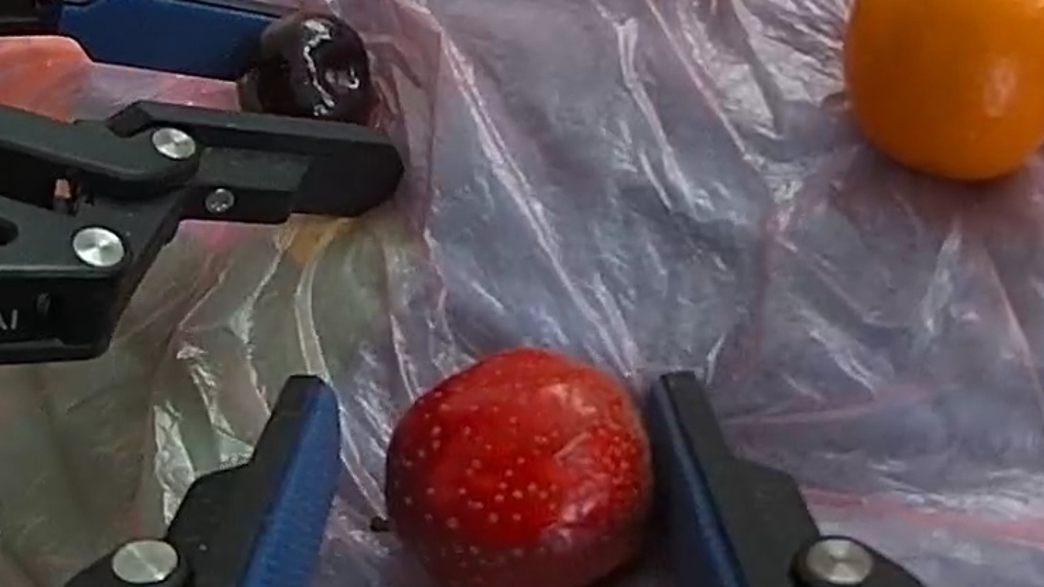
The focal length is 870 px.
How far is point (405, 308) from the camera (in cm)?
13.8
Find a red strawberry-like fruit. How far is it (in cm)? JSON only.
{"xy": [519, 474], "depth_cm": 9.7}
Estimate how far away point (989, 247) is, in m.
0.113
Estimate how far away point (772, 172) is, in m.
0.133
